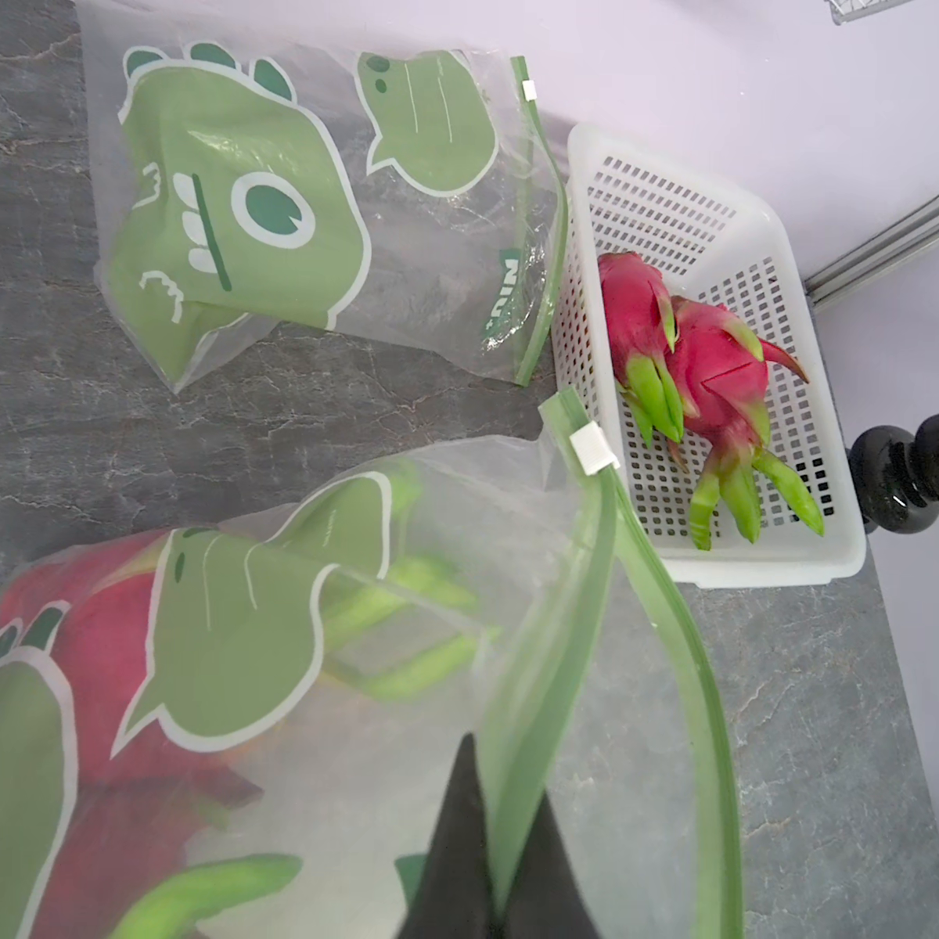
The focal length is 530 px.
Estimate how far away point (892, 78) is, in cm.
50.5
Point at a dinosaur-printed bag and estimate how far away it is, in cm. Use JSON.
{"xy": [330, 190], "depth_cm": 31.3}
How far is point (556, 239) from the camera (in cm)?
41.2
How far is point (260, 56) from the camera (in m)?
0.298
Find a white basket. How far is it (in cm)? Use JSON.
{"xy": [670, 213], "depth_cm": 51.6}
